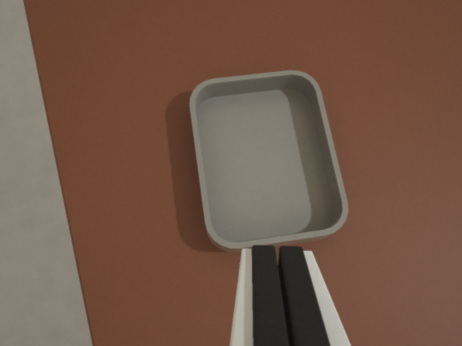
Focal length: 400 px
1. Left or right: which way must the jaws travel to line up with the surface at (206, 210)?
left
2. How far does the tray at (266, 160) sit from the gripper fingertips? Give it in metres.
0.19 m
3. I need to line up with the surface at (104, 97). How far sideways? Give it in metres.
0.12 m to the left
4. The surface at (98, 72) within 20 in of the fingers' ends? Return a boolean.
true
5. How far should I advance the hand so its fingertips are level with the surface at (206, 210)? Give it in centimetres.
15 cm
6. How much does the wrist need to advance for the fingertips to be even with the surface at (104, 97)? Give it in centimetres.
21 cm
